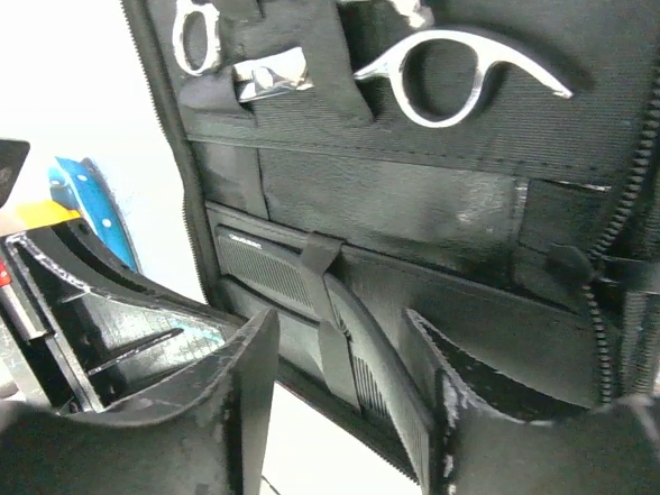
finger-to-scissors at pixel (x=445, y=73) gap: 3.3 in
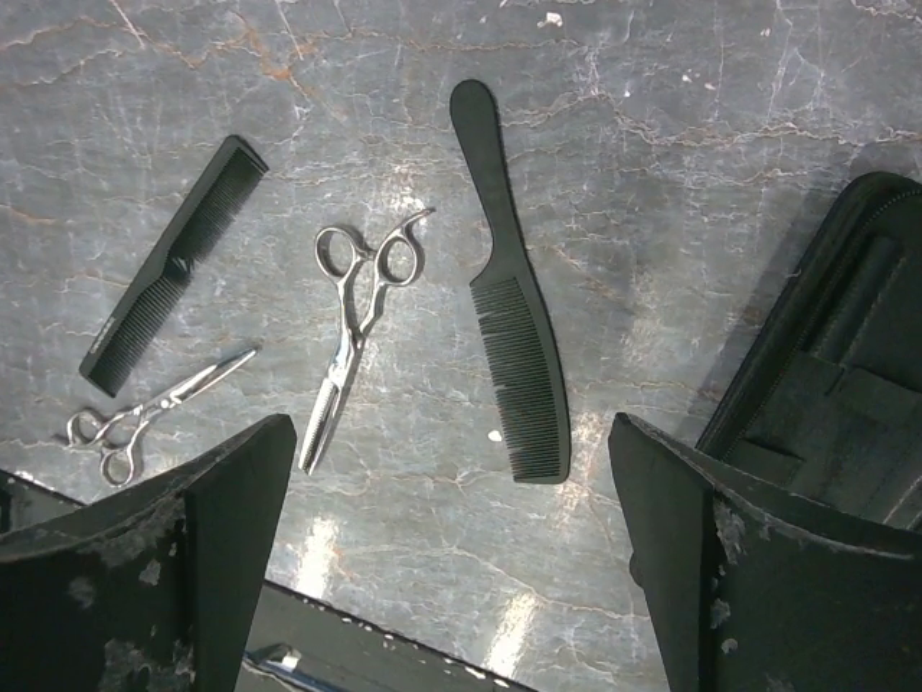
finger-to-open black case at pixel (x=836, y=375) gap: 7.8 in
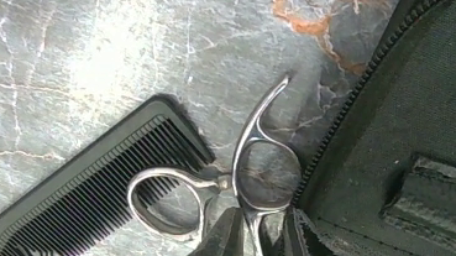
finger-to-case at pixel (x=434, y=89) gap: 2.5 in
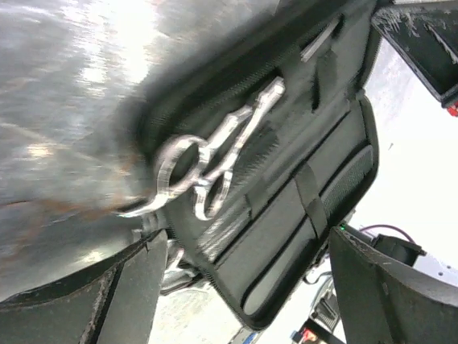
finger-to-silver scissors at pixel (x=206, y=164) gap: 1.5 in
